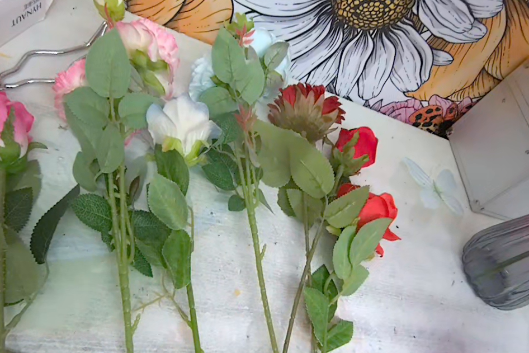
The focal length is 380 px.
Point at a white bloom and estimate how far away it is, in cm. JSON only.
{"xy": [183, 127], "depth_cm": 34.7}
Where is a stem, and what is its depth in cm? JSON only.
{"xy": [0, 172], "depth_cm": 28.6}
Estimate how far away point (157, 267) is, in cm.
33.0
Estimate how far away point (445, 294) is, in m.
0.479
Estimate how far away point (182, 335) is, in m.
0.314
